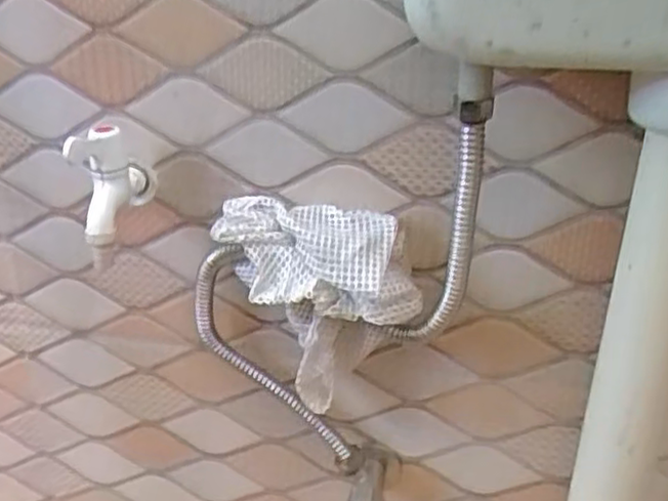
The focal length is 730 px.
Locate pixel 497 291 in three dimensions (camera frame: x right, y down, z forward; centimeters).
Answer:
(12.1, 3.0, 55.6)

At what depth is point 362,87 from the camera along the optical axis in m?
0.51

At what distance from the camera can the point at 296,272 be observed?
0.52 m

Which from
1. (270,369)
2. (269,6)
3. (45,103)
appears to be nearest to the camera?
(269,6)

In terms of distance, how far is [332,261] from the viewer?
0.51 metres

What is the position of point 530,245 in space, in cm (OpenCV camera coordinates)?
(14.1, -0.4, 53.9)

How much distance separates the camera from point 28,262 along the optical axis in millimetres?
621

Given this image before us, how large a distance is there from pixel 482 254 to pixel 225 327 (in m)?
0.22

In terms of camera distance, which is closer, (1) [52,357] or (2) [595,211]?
(2) [595,211]

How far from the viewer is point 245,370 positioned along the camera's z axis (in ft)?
1.96

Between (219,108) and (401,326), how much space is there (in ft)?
0.68

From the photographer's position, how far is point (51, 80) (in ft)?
1.79

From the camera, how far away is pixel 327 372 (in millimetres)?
574

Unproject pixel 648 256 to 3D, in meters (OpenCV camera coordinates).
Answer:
(0.189, 0.004, 0.458)

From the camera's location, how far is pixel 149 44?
0.53 metres

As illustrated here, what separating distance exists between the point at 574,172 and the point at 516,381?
175 millimetres

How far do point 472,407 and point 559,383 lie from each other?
0.07 meters

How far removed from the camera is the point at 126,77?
540 mm

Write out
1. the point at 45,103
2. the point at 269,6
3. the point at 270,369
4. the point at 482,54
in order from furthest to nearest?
the point at 270,369 > the point at 45,103 > the point at 269,6 > the point at 482,54

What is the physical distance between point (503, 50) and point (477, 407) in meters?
0.32

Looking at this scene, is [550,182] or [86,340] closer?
[550,182]

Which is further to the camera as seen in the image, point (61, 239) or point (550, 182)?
point (61, 239)

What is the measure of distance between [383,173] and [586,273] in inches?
6.39
